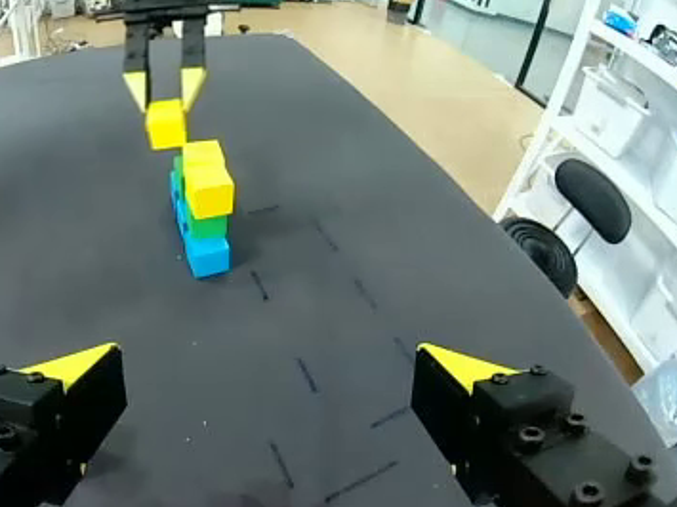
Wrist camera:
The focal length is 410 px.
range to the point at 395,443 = 26.7 centimeters.
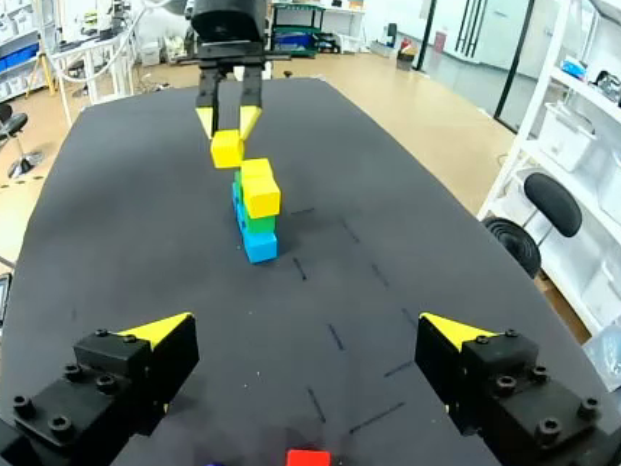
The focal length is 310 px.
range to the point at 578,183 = 96.1 centimeters.
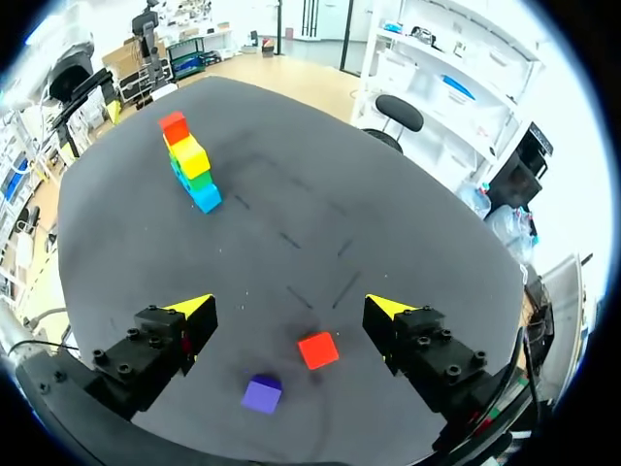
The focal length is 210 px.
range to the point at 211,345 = 18.2 centimeters.
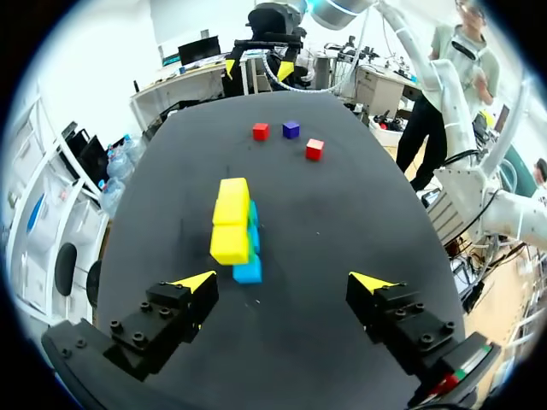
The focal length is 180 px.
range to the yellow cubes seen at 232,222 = 17.7 centimeters.
